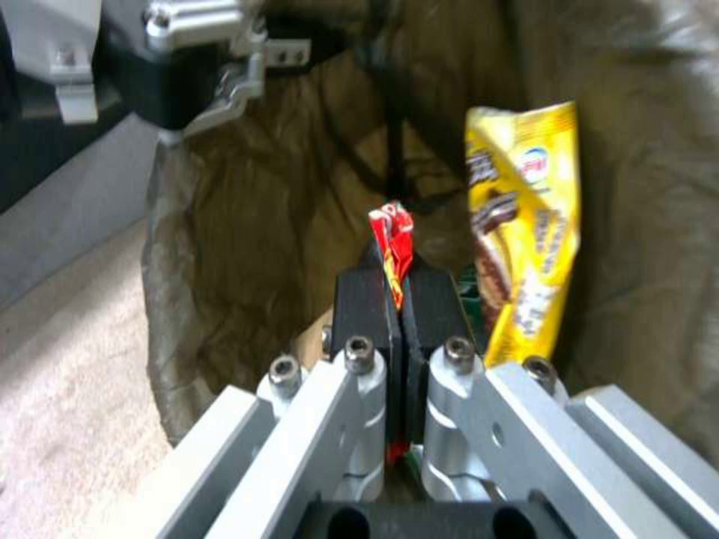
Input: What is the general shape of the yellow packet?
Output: The yellow packet is roughly rectangular and elongated.
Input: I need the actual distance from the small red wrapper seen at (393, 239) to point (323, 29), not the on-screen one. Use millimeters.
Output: 122
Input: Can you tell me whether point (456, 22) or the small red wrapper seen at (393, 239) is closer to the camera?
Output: small red wrapper seen at (393, 239)
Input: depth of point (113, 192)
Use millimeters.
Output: 811
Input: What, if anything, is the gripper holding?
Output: The gripper is holding a small, crumpled red wrapper with some yellow on it.
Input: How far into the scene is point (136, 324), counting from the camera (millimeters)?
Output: 724
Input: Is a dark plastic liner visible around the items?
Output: Yes, it is.
